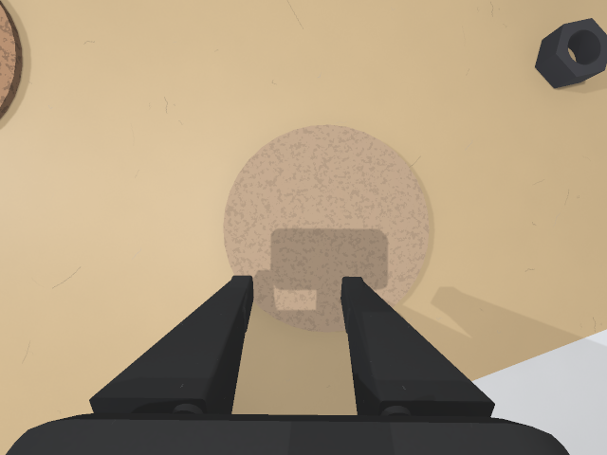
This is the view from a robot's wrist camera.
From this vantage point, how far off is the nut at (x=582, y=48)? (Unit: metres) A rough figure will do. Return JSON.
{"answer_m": 0.17}
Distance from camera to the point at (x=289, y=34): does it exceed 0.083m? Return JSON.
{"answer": true}
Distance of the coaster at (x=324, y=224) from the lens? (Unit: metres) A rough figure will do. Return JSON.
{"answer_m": 0.16}
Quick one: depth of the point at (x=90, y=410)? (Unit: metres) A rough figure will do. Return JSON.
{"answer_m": 0.16}
